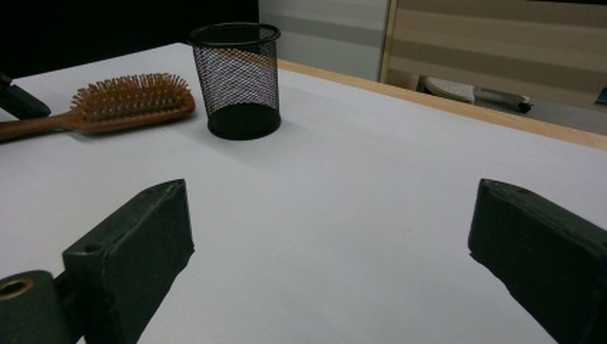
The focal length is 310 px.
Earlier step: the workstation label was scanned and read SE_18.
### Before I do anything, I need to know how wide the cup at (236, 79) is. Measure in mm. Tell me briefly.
A grasp on the cup at (236, 79) requires a jaw opening of about 75 mm.

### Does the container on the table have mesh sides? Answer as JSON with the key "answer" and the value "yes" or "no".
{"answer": "yes"}

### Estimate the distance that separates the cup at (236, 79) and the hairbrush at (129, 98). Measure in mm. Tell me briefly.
As the crow flies, the cup at (236, 79) to the hairbrush at (129, 98) is 139 mm.

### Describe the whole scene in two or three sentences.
A wooden hairbrush lies bristles up on a white tabletop, next to an upright black mesh pencil cup. Two dark gripper fingers reach in from the left and right sides of the view. Beyond the table's wood-coloured edge there are pale panels and part of the floor.

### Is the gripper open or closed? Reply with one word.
Open

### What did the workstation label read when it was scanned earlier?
The workstation label read SE_18.

